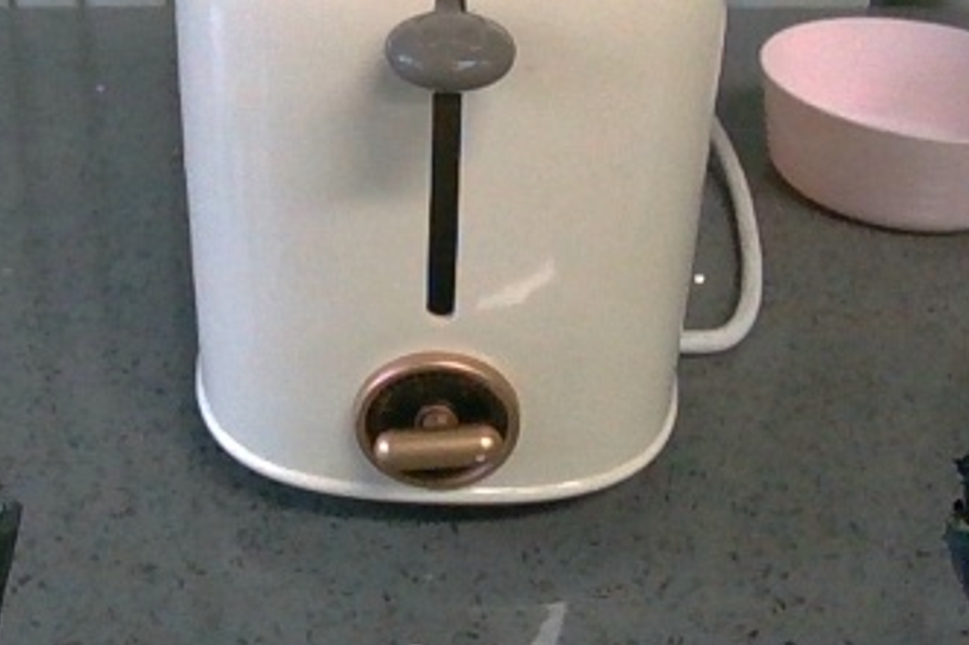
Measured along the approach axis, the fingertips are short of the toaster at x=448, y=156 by 5 inches.
